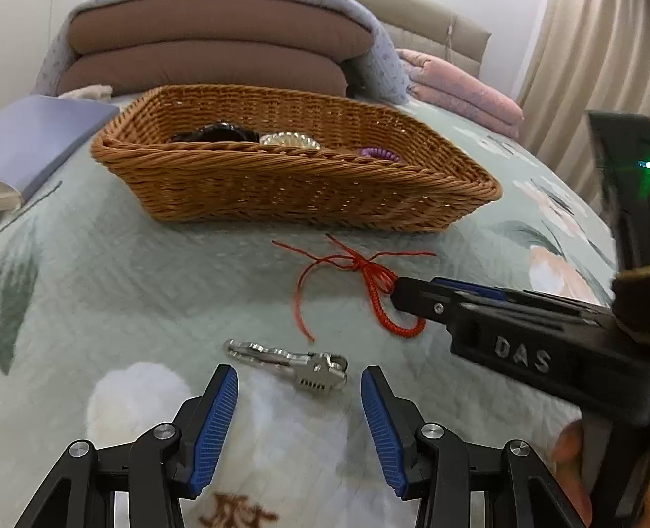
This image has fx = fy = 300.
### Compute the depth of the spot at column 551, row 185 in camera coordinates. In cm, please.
72.7 cm.

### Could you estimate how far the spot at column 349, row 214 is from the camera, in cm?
Its depth is about 20.8 cm.

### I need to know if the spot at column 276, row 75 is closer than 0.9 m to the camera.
Yes.

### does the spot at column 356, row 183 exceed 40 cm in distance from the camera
No.

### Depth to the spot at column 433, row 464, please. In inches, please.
It's roughly 2.5 in from the lens.

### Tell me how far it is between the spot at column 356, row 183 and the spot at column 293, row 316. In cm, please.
Roughly 8.5 cm in a straight line.

